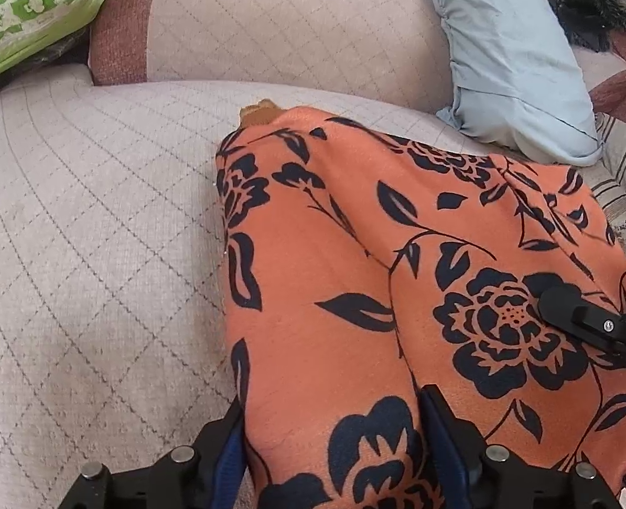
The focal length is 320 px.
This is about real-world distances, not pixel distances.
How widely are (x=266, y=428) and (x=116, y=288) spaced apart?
0.129 meters

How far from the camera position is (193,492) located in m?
0.059

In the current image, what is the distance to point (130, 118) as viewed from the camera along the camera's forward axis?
0.264 metres

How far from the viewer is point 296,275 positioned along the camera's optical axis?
0.111 meters

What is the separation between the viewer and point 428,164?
0.219 metres

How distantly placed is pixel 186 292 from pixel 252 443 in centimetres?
10.7

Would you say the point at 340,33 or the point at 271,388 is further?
the point at 340,33

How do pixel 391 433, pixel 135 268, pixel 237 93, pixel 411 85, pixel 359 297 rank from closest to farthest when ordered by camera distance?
pixel 391 433
pixel 359 297
pixel 135 268
pixel 237 93
pixel 411 85

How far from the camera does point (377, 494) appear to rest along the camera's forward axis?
7.1 centimetres

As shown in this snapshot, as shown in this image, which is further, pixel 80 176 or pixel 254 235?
pixel 80 176

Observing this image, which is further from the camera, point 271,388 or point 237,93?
point 237,93

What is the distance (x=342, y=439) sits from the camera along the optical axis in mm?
77

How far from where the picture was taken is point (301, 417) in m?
0.081

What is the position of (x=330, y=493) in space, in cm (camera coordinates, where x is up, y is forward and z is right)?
(-6.3, 6.9, 0.4)

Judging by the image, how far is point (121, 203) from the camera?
197mm

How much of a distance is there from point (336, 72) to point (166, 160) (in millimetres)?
313

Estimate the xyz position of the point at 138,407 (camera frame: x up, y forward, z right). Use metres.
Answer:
(-0.068, 0.124, -0.085)

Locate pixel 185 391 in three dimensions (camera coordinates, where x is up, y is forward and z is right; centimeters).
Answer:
(-6.3, 13.6, -6.2)

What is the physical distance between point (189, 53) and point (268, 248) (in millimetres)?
386

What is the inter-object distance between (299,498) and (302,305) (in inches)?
2.35

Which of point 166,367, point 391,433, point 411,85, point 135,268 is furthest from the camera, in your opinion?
point 411,85

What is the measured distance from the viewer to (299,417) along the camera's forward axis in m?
0.081

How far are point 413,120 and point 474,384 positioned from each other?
1.262ft
